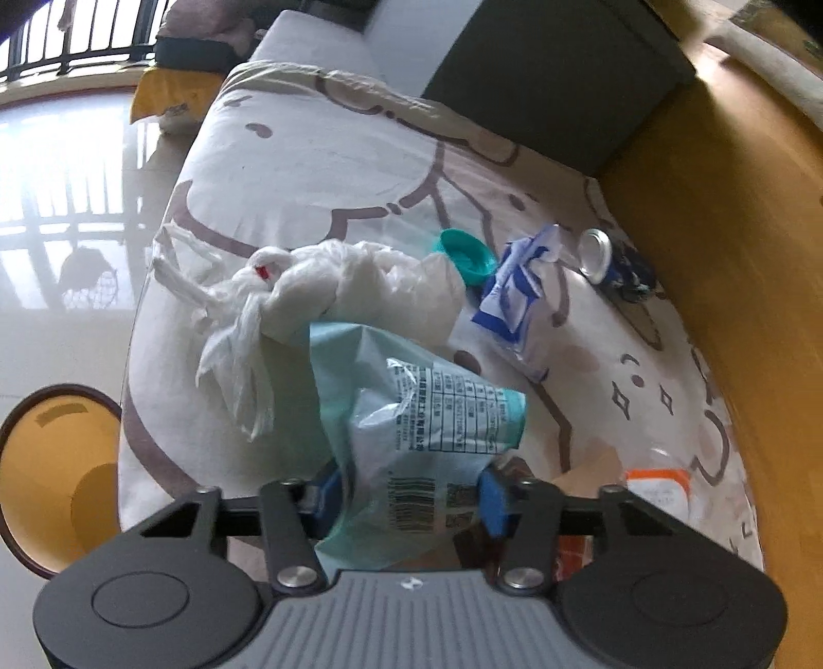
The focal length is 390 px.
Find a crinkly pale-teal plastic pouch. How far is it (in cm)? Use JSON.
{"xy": [412, 426], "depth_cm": 13.4}
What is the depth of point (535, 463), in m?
0.227
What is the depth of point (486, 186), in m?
0.394
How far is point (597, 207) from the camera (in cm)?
55.2
